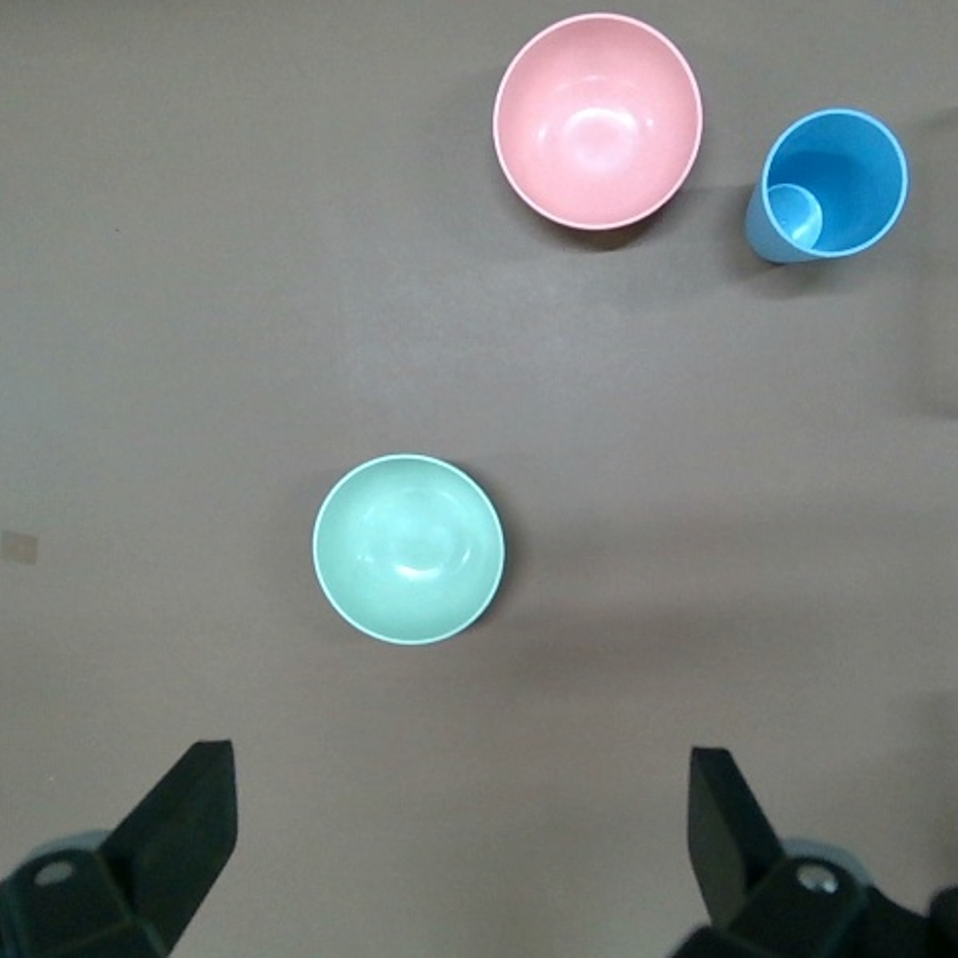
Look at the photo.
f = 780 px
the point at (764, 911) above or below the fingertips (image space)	below
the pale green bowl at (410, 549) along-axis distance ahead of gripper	17 inches
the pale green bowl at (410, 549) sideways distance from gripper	3 inches left
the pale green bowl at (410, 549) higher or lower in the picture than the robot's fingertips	higher
